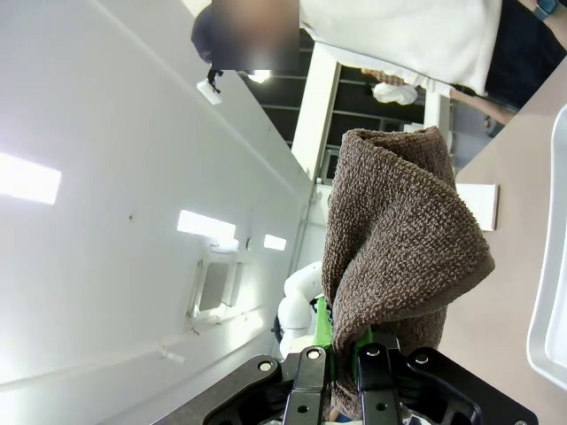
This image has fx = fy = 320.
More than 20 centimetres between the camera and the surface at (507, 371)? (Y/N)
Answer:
Y
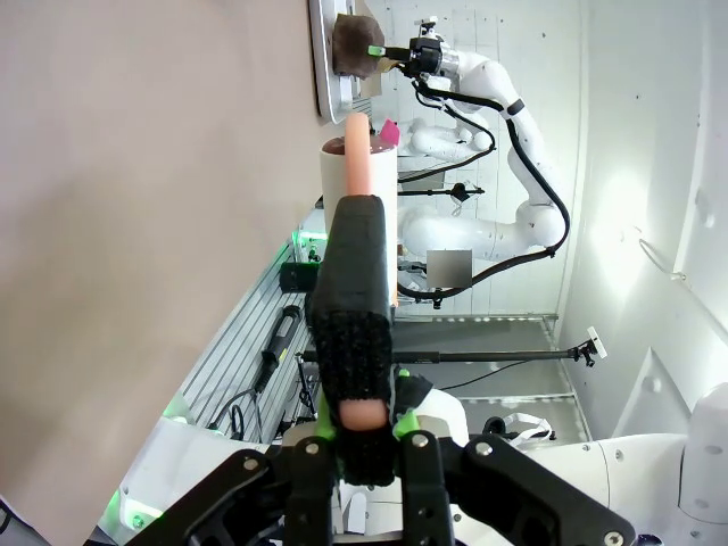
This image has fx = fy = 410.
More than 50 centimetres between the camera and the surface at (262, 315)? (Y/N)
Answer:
Y
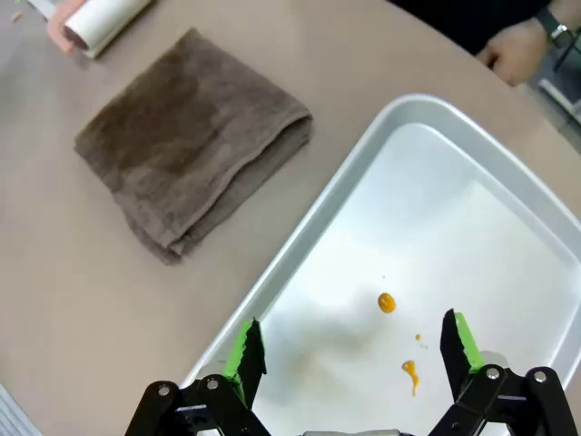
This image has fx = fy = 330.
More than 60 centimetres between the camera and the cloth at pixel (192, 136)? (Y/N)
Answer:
N
